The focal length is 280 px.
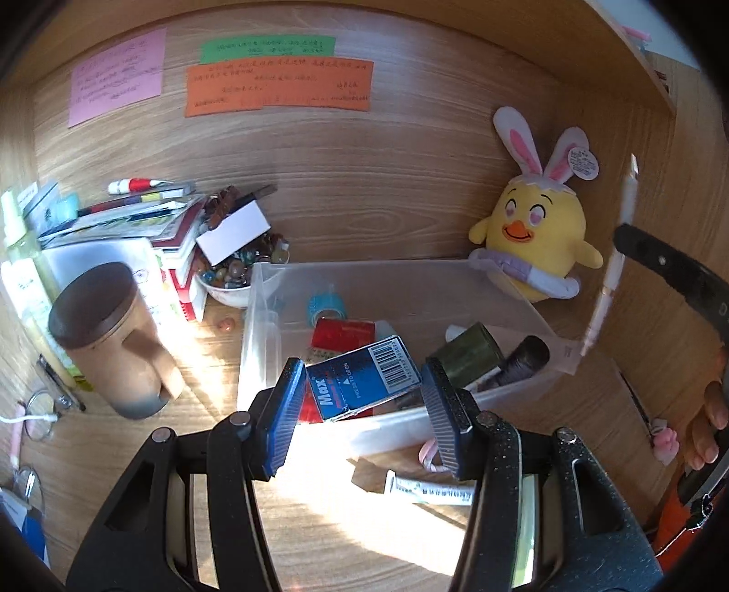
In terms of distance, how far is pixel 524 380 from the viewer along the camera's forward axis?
0.559 feet

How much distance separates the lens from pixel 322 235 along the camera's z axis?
0.361 m

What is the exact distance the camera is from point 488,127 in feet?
1.039

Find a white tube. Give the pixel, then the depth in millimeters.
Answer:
(428, 490), 161 millimeters

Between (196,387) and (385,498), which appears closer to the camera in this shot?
(385,498)

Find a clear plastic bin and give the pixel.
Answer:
[403, 426]

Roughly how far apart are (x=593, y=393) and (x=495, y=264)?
211 millimetres

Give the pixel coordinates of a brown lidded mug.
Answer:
(114, 342)

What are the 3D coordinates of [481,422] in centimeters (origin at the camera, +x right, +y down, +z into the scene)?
(3.4, 3.7, 7.1)

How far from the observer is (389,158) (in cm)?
32.1

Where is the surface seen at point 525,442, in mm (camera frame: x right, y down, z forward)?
(48, 44, 65)

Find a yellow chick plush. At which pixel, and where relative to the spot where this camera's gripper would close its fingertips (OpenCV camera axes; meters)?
[532,232], offset (0.211, -0.113, 0.169)

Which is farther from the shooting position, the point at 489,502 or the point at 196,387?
the point at 196,387

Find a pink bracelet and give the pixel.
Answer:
(425, 453)

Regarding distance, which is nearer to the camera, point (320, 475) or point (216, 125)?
point (320, 475)

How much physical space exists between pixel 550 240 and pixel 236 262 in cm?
36.0

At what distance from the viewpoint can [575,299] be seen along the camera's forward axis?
354 mm

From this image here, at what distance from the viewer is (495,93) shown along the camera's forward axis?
0.282 m

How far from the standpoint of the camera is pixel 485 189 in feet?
1.258

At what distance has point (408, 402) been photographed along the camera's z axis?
0.214m

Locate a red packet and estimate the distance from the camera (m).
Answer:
(341, 333), 0.243 m

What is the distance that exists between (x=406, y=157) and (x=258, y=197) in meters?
0.190

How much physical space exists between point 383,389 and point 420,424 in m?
0.071
